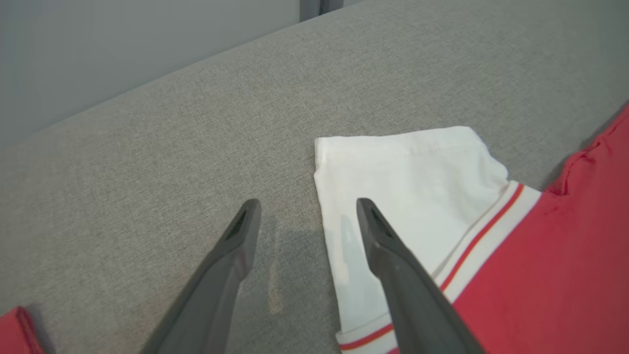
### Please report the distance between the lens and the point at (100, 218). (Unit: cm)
Roughly 14.8 cm from the viewpoint.

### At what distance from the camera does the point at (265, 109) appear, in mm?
The point at (265, 109) sits about 187 mm away.

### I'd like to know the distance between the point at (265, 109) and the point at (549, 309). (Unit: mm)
231 mm

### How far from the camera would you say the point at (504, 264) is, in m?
About 0.149 m.

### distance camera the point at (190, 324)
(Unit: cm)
Roughly 6.1 cm.

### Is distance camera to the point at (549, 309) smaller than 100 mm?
No

